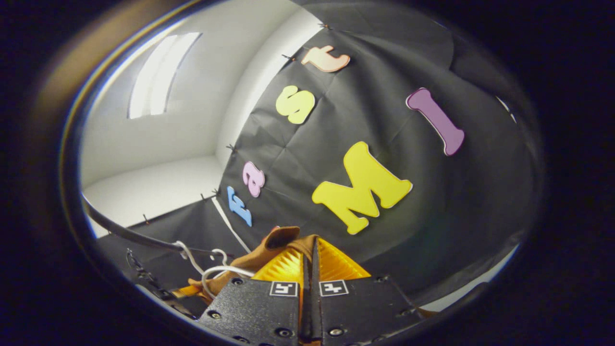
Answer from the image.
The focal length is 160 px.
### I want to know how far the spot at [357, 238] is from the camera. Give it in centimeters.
57.4

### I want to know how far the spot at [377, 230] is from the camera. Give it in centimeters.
52.6

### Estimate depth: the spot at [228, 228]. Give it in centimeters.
93.9

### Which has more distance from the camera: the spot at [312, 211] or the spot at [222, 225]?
spot at [222, 225]

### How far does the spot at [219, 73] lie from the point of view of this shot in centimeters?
121.3

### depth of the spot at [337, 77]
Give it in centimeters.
56.7

